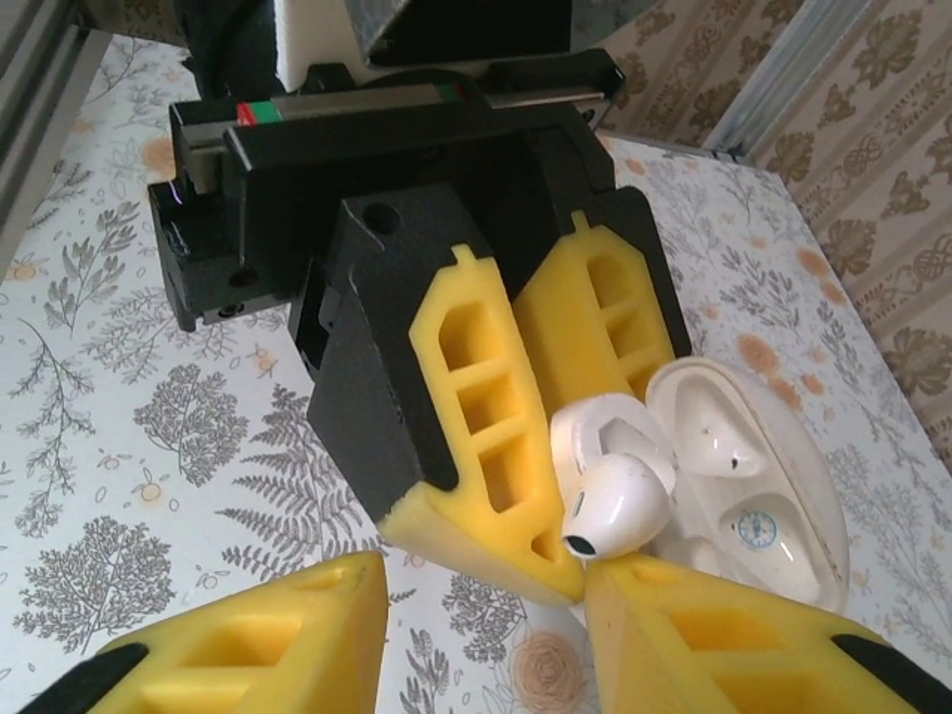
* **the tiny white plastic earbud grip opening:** 1.8 cm.
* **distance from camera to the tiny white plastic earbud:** 8.6 cm.
